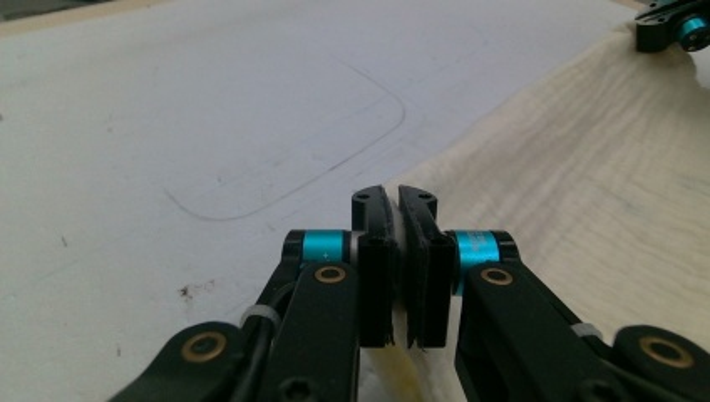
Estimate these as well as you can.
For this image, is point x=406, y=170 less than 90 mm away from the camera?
no
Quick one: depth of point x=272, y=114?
approx. 213 mm
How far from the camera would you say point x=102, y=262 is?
approx. 143 mm
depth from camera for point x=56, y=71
approx. 222 mm
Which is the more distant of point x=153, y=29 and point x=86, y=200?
point x=153, y=29
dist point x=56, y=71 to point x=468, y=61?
approx. 278 mm
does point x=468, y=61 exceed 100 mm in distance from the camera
yes
